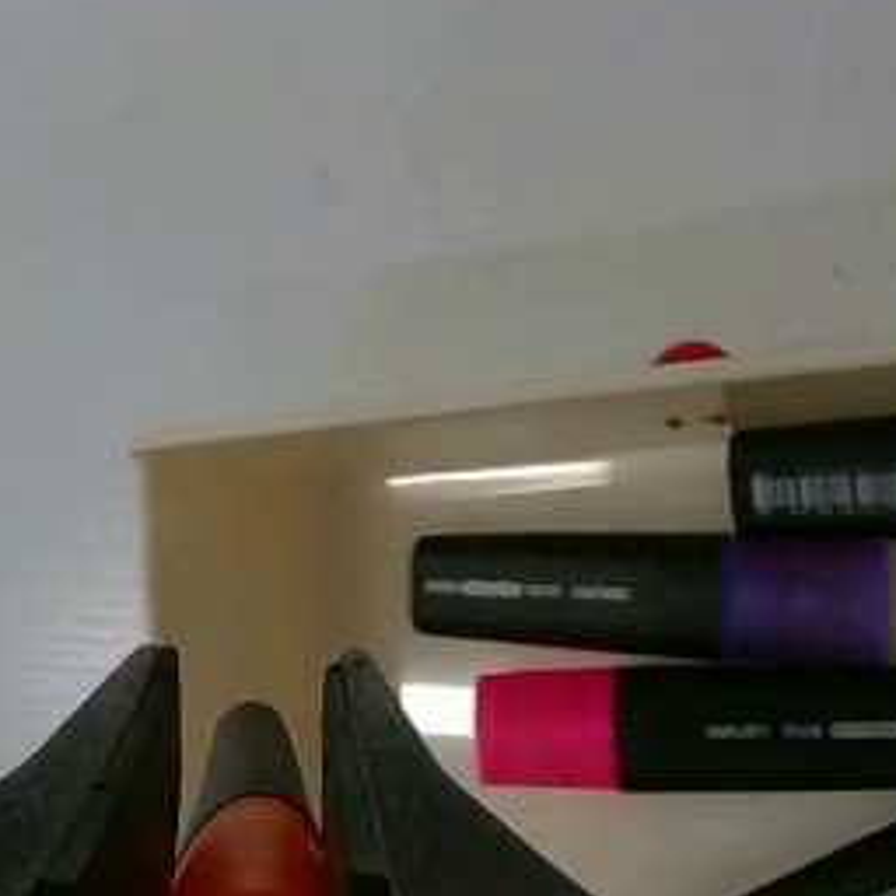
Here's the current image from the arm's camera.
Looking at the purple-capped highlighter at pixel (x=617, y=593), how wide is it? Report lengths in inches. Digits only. 1.0
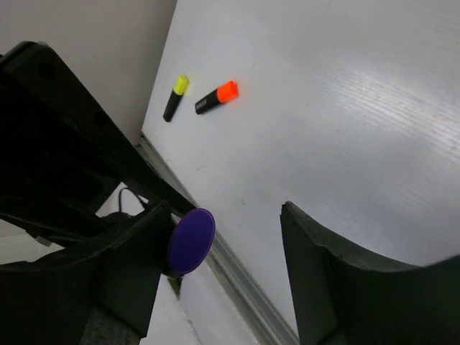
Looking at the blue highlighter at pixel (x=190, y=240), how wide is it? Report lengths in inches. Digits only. 0.6
